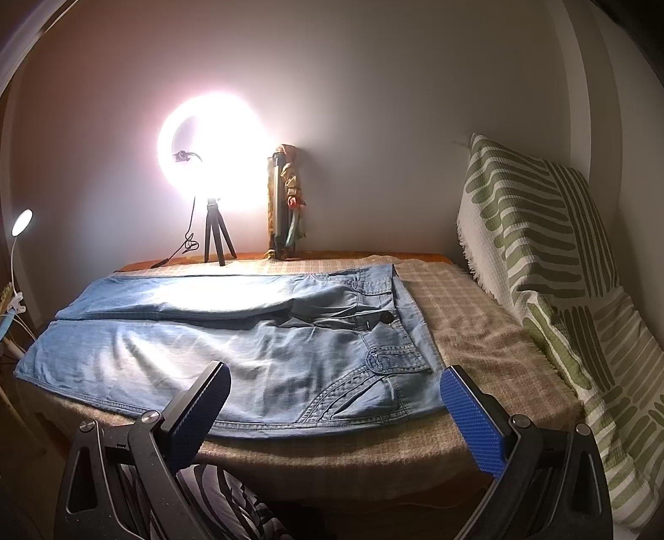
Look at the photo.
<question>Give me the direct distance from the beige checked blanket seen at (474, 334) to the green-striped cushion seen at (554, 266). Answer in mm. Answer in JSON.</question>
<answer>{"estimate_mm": 344}</answer>
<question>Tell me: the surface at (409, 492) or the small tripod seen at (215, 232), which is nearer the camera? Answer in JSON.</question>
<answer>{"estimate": "surface at (409, 492)"}</answer>
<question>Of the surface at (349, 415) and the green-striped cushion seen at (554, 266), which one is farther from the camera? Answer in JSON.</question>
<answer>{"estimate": "green-striped cushion seen at (554, 266)"}</answer>
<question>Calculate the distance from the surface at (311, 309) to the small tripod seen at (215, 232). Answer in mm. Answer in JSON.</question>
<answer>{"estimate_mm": 438}</answer>
